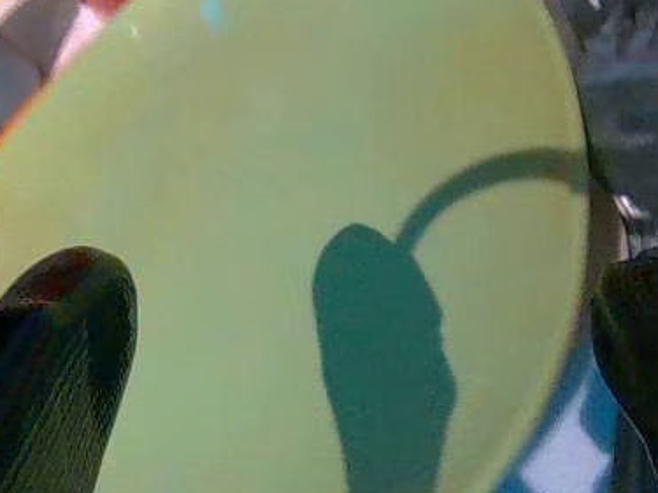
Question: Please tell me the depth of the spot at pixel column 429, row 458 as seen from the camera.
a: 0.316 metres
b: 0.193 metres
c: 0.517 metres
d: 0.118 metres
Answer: d

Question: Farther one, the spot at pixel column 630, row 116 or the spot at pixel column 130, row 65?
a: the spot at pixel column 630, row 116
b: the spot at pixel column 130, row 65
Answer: b

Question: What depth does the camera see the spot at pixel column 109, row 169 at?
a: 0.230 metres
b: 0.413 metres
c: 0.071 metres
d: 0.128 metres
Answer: a

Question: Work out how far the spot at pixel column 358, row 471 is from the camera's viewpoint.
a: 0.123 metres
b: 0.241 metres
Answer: a

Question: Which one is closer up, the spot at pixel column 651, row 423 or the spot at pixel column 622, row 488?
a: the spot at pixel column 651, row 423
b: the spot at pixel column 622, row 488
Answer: a

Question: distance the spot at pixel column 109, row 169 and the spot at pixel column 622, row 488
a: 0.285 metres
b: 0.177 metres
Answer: b

